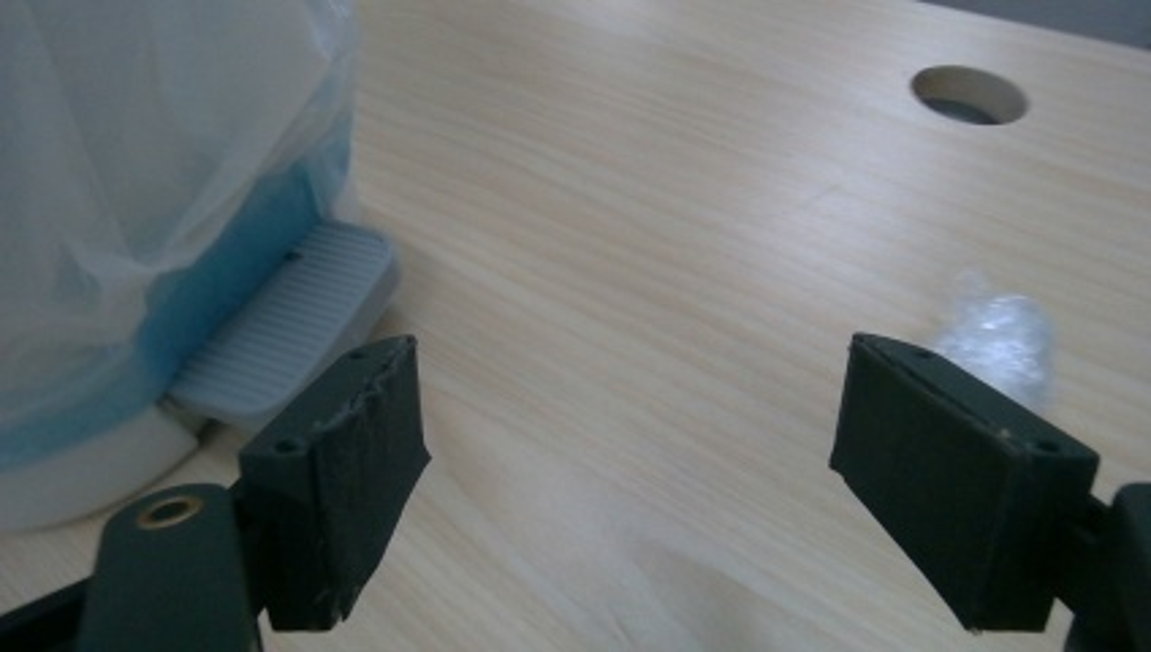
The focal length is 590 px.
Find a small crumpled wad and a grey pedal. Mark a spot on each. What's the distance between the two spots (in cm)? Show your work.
Small crumpled wad: pixel (994, 332), depth ≈ 16.5 cm
Grey pedal: pixel (278, 332), depth ≈ 16.4 cm
Offset across the image ≈ 20.1 cm
Depth offset = 16.5 − 16.4 = 0.1 cm
Straight-line distance = √(offset across the image² + depth offset²) = √(20.1² + 0.1²) = 20.1 cm
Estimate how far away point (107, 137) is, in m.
0.124
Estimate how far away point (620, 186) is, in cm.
23.4
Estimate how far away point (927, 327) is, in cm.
19.1
